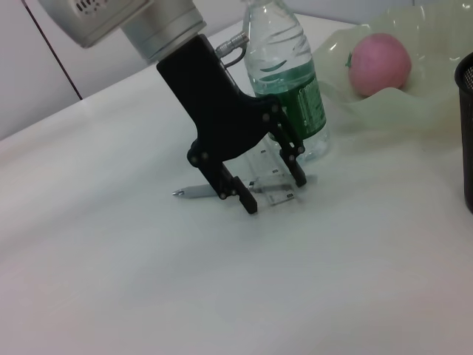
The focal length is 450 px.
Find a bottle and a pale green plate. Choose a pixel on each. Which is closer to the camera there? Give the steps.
Bottle: pixel (284, 78), depth ≈ 39.2 cm
Pale green plate: pixel (413, 44), depth ≈ 52.7 cm
Depths: 39.2 < 52.7
Closer to the camera: bottle
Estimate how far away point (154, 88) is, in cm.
75.2
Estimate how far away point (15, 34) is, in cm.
77.0
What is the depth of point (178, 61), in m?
0.318
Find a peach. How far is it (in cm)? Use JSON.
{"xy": [379, 63], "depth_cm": 46.4}
